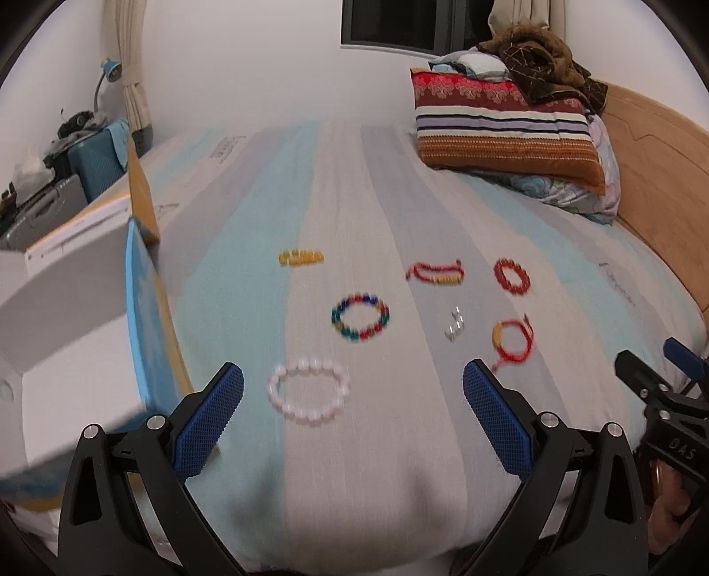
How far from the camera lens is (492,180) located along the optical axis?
2.579 ft

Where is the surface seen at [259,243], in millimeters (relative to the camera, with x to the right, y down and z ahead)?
(-147, -75, 408)

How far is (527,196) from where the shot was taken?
73.1 centimetres

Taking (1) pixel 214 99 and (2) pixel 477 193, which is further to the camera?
(1) pixel 214 99

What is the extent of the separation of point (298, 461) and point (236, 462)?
5.4 cm

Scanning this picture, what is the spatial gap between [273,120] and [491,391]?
1310 mm

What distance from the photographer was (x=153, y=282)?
0.245m

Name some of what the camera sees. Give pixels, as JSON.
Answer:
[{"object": "pink bead bracelet", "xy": [308, 392]}, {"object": "open box", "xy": [84, 337]}]

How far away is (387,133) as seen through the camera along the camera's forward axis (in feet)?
3.265

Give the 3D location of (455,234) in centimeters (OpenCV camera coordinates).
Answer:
(18.8, -10.4, 46.4)

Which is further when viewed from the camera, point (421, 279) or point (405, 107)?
point (405, 107)

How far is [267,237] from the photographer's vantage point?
422mm

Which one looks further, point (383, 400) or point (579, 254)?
point (579, 254)

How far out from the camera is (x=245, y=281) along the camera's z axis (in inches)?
13.32

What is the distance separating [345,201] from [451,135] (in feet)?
1.582

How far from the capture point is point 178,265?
0.357m

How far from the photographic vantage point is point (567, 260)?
426mm

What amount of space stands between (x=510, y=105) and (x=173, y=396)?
3.475 ft
